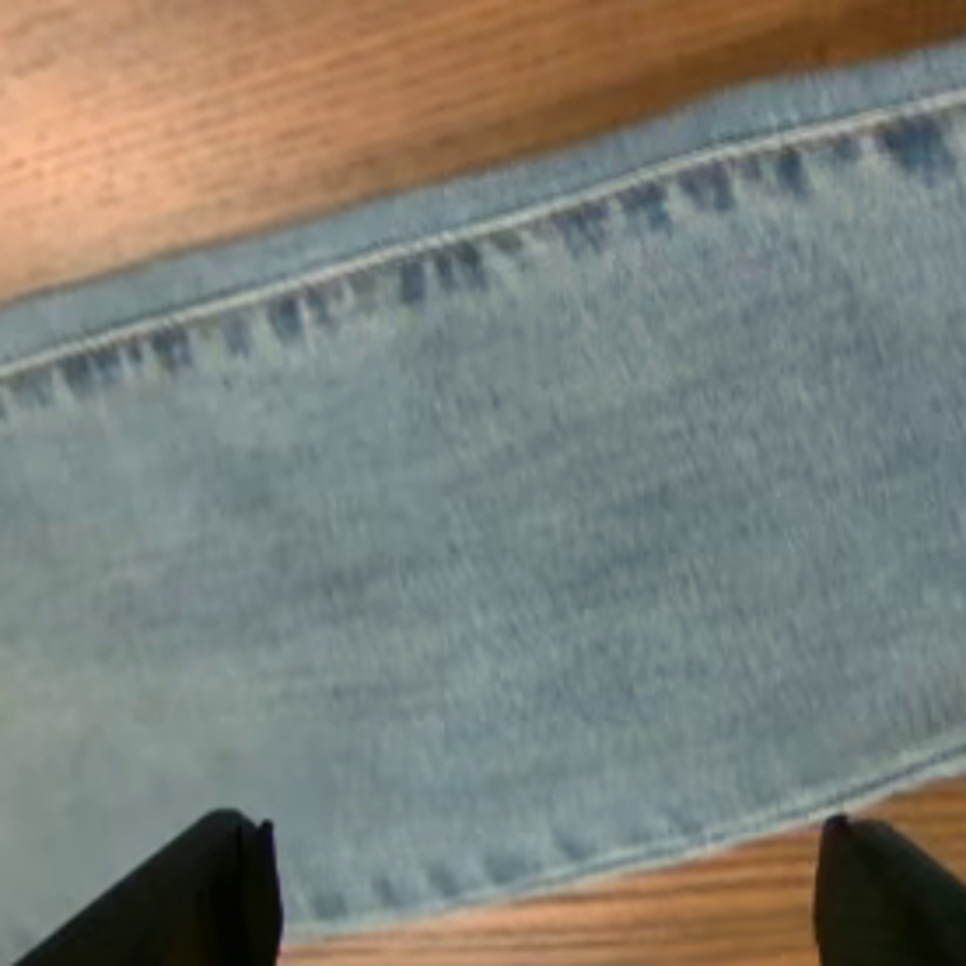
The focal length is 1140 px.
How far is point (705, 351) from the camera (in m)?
0.21
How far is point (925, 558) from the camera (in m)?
0.21
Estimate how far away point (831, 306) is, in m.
0.20
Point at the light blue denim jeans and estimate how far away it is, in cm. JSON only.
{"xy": [663, 491], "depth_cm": 21.9}
